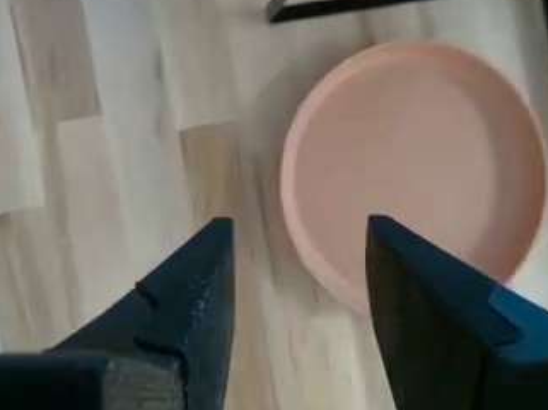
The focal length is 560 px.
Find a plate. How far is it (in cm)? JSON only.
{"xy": [415, 142], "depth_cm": 38.3}
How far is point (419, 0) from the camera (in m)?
0.386
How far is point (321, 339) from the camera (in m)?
0.371
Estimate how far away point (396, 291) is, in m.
0.087
